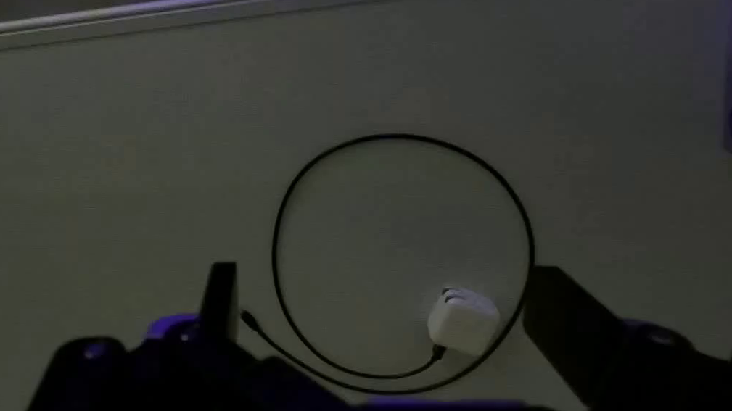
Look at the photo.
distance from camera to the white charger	17 in
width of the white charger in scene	2 in
